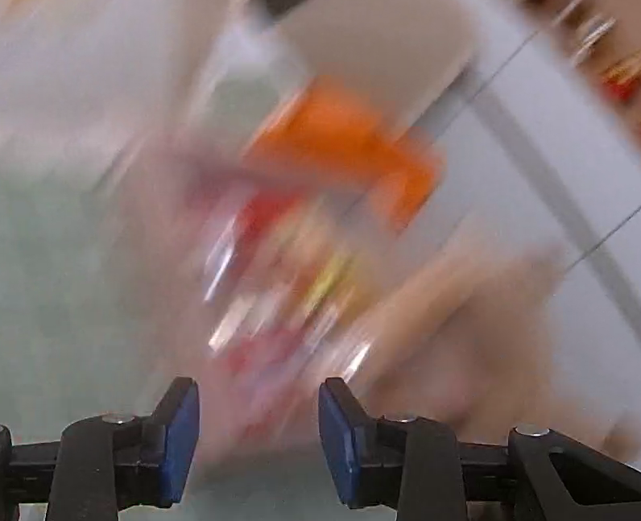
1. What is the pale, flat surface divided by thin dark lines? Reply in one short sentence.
It is a tiled floor.
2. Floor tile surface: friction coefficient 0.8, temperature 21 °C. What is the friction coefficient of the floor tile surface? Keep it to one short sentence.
The floor tile surface has a friction coefficient of 0.8.
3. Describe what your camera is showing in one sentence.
Above two dark gripper jaws, a motion-blurred scene shows a hand near a shiny, multicoloured item and something bright orange, with pale floor tiles behind.
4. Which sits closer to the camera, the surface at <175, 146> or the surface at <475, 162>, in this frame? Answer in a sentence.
I'd say the surface at <175, 146>.
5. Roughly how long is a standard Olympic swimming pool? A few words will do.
About 50 metres
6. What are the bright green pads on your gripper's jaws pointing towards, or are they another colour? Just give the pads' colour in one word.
Blue
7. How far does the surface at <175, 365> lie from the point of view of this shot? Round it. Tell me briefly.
29 cm or so.
